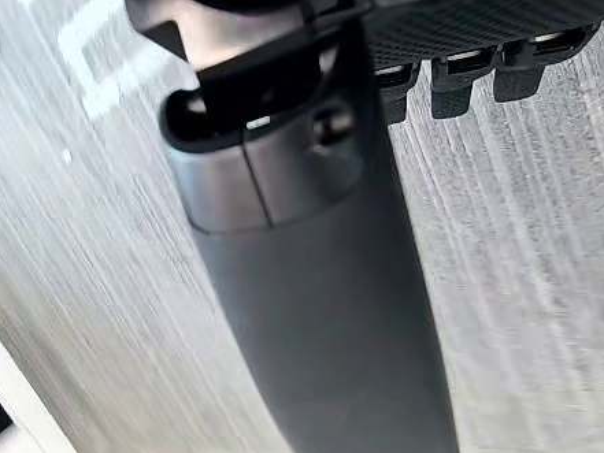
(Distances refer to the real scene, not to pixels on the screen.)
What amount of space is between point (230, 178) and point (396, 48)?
46 millimetres

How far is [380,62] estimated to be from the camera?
0.262 feet

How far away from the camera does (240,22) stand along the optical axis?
0.151 ft

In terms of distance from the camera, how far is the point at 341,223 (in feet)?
0.160

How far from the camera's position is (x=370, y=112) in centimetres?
4.8

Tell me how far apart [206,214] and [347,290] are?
20 mm

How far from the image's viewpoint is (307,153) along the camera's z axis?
0.148ft

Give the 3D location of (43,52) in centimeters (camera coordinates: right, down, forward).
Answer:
(-49.4, -33.3, 77.0)

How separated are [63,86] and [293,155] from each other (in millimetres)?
909

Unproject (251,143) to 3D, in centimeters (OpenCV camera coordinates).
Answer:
(-0.5, -0.9, 4.4)

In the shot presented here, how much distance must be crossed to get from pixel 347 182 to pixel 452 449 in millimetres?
51

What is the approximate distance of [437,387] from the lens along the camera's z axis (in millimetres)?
63

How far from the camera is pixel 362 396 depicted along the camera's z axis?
5.9cm

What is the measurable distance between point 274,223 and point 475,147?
54.3 centimetres

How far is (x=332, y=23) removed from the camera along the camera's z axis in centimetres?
4.8

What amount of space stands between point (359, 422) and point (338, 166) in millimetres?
39

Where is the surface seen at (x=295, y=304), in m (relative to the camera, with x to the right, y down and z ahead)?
(-0.001, 0.010, 0.052)

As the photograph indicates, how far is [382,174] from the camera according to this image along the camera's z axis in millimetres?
51
